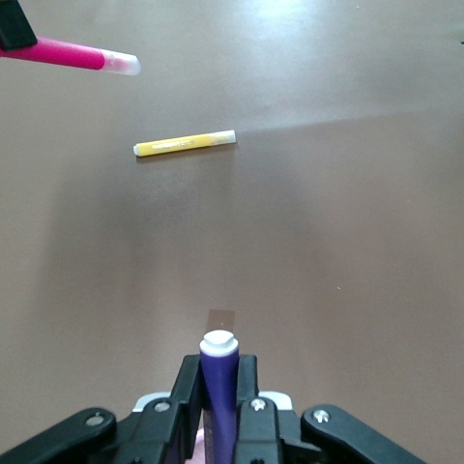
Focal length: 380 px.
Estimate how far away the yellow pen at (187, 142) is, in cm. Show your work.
Physical size ≈ 13.4 cm
Edge pixels: (133, 151), (235, 136)
Size in pixels = √((235 - 133)² + (151 - 136)²) = 103 px
Depth = focal length × physical size / size in pixels = 380 × 13.4 / 103 = 49.4 cm
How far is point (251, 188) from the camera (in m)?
0.444
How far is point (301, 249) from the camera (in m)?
0.382
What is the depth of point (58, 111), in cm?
57.5
